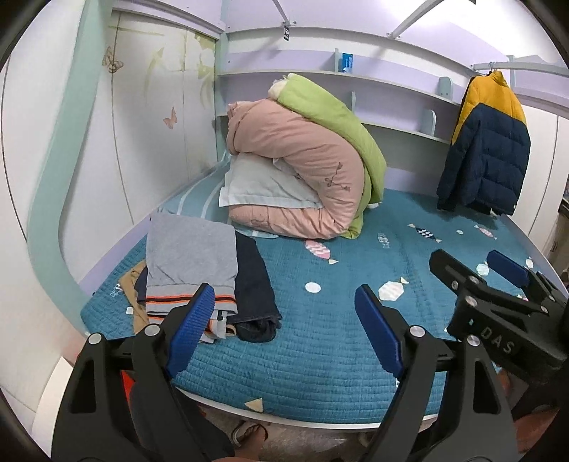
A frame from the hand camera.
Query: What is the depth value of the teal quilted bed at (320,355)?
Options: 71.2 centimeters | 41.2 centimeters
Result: 41.2 centimeters
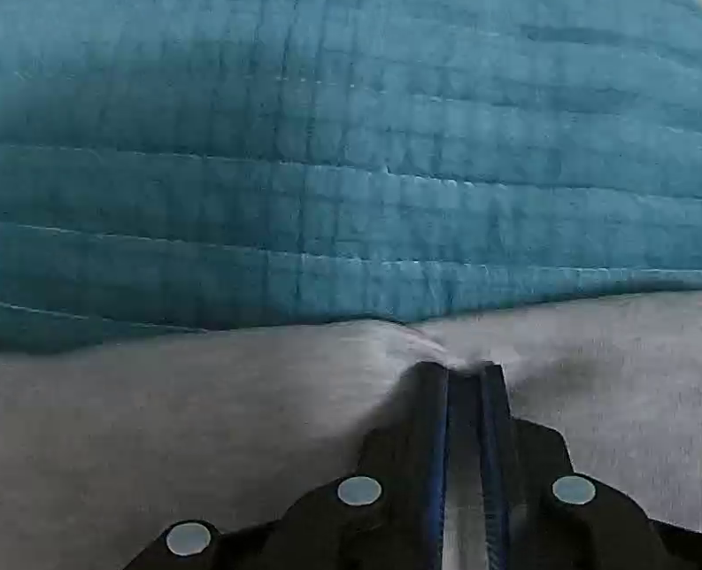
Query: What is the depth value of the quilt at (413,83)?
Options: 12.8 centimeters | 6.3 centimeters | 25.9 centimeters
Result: 12.8 centimeters
